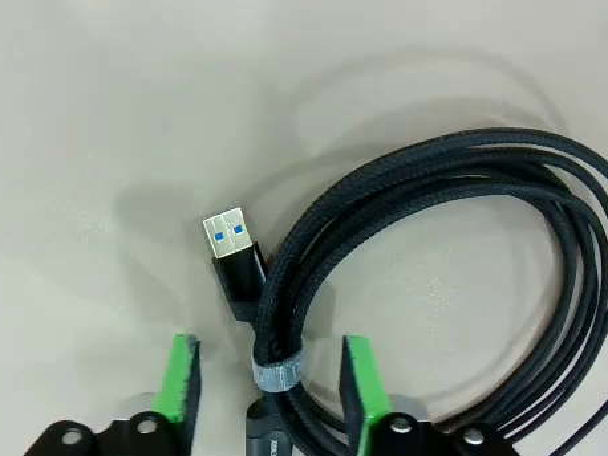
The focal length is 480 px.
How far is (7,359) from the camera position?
0.502 feet

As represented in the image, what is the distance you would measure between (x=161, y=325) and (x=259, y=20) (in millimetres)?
102

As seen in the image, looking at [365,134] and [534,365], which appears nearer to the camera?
[365,134]

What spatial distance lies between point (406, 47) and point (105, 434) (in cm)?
12.8

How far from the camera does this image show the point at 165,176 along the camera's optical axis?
0.439ft

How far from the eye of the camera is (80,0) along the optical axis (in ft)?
0.359

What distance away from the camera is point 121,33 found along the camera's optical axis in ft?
0.378

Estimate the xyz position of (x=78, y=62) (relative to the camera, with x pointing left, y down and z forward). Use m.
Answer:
(0.061, -0.046, 0.116)

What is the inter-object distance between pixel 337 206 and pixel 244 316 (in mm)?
45

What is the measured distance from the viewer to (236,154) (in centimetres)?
13.4

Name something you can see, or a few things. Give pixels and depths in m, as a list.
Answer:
- small grey strap (278, 374): 0.140 m

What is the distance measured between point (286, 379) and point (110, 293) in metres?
0.063

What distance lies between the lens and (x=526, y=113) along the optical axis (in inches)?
5.56

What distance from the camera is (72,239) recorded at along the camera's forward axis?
5.41 inches

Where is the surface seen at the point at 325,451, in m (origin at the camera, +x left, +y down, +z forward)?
(-0.010, 0.086, 0.171)

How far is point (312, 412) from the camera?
164 millimetres

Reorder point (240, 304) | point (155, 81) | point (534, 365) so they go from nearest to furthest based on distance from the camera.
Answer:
point (155, 81), point (240, 304), point (534, 365)

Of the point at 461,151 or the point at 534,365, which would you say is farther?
the point at 534,365
